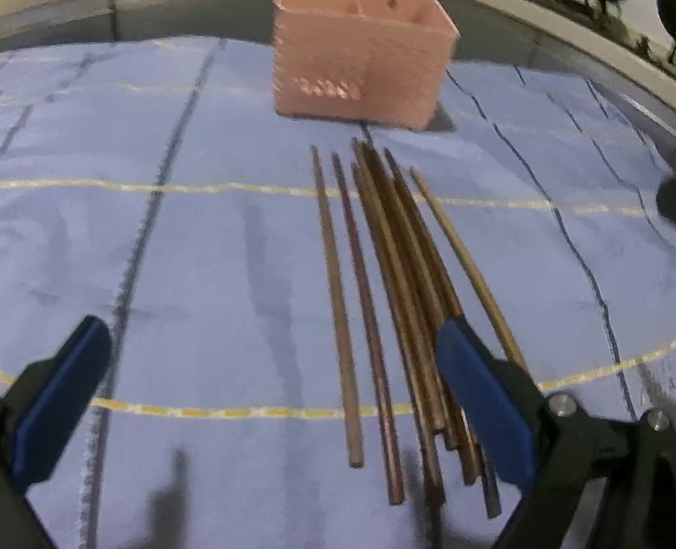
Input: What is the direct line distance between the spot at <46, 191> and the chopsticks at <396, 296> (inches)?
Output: 9.8 in
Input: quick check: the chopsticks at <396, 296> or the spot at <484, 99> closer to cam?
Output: the chopsticks at <396, 296>
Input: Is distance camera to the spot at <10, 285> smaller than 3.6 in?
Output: nope
